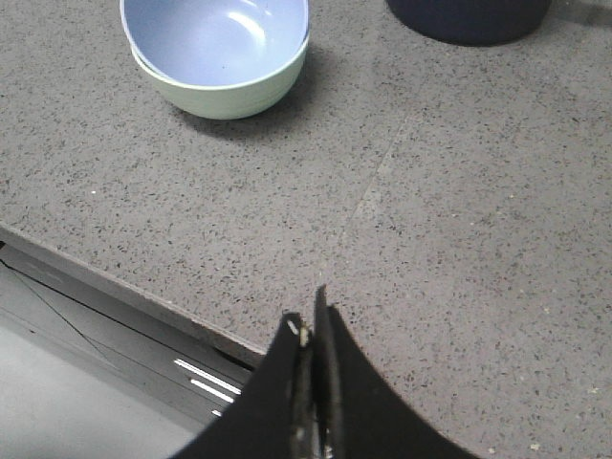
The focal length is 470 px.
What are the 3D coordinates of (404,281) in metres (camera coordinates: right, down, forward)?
(0.064, 0.040, 0.298)

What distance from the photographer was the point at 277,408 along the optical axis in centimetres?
7.3

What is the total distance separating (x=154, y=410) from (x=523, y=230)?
3.275 feet

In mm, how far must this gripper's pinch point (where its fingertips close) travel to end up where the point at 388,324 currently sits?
175

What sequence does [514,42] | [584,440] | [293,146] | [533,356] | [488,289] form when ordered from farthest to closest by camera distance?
1. [514,42]
2. [293,146]
3. [488,289]
4. [533,356]
5. [584,440]

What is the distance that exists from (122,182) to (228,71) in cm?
12.9

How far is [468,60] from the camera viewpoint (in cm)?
42.4

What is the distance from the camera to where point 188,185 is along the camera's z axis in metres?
0.345

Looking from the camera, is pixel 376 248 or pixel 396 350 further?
pixel 376 248

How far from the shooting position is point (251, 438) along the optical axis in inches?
2.59

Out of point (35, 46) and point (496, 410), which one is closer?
point (496, 410)

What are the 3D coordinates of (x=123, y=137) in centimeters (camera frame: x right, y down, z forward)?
(-14.1, -6.4, 37.3)

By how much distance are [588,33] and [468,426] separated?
0.388 m

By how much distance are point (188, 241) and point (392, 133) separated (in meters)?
0.178

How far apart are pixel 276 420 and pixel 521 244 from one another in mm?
285

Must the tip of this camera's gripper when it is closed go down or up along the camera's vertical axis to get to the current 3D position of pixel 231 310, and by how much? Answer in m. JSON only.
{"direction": "down", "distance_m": 0.024}

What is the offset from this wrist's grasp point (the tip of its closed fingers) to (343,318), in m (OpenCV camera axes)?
(0.022, 0.029, 0.168)

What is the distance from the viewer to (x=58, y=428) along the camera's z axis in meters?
1.063

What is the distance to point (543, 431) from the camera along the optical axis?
9.76 inches

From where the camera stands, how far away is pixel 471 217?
12.83 inches

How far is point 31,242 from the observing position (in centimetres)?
32.0

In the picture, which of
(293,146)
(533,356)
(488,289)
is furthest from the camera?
(293,146)

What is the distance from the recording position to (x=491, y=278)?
29.9 centimetres

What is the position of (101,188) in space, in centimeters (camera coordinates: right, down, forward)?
(-14.6, -2.1, 34.4)

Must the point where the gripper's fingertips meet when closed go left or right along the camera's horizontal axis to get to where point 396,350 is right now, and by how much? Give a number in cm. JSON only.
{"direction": "right", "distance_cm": 5.1}

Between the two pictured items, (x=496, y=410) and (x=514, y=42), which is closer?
(x=496, y=410)

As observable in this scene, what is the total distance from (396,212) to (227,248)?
0.119 meters
